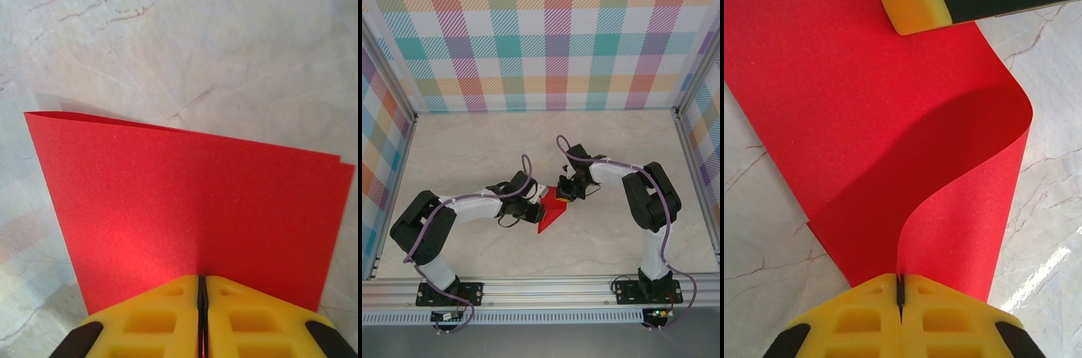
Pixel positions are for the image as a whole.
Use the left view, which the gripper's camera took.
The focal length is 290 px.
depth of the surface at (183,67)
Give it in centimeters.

The surface at (183,67) sits about 6.5 cm away.

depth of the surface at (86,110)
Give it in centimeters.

The surface at (86,110) sits about 9.0 cm away.

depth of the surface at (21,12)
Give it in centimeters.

The surface at (21,12) sits about 8.7 cm away.

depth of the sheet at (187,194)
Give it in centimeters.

The sheet at (187,194) sits about 7.8 cm away.

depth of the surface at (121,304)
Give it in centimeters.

The surface at (121,304) sits about 7.1 cm away.

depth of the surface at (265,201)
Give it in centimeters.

The surface at (265,201) sits about 6.6 cm away.

